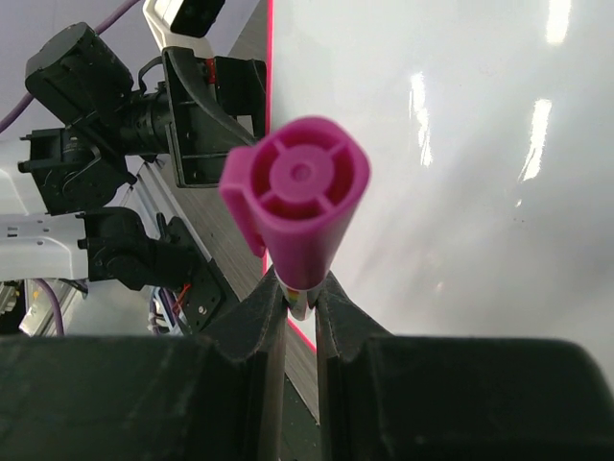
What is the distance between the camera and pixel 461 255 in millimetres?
182

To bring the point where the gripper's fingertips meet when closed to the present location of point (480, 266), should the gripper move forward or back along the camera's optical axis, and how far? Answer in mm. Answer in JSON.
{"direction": "forward", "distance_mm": 26}

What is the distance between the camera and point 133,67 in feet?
2.06

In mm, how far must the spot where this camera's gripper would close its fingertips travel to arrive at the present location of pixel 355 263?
96

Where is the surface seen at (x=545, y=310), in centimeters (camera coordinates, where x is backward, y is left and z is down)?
(-15.8, -10.1, 3.4)

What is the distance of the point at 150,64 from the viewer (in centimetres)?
30.1

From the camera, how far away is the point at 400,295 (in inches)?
8.66

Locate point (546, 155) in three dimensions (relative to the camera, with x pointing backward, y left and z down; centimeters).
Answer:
(-14.0, -9.0, -2.8)

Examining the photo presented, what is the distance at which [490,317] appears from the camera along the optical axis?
0.18 metres

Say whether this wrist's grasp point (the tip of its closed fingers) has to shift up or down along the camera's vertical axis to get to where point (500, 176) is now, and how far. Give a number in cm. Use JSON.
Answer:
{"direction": "up", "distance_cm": 4.0}

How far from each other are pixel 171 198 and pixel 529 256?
57.8 cm

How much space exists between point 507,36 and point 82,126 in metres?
0.33

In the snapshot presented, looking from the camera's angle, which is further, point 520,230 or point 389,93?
point 389,93

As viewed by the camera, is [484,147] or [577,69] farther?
[484,147]

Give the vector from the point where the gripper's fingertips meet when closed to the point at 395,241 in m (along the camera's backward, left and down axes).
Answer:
(-0.061, -0.052, -0.012)

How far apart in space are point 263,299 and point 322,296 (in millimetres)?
17

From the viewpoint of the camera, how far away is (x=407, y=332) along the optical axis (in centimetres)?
22.2

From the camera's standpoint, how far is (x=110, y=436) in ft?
0.10

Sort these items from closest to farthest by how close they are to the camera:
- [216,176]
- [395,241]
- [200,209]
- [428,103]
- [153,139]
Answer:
1. [428,103]
2. [395,241]
3. [216,176]
4. [153,139]
5. [200,209]

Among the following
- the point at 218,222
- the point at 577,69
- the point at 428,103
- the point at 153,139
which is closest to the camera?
the point at 577,69

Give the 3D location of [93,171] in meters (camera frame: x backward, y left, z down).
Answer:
(-0.341, 0.197, -0.054)

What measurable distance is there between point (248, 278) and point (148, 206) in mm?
325

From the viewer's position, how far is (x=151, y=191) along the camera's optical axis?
2.245 ft

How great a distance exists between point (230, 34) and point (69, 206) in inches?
17.59

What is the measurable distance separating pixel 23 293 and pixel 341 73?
1.31 m

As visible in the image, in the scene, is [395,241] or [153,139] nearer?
[395,241]

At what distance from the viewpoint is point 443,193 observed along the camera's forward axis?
17.8 centimetres
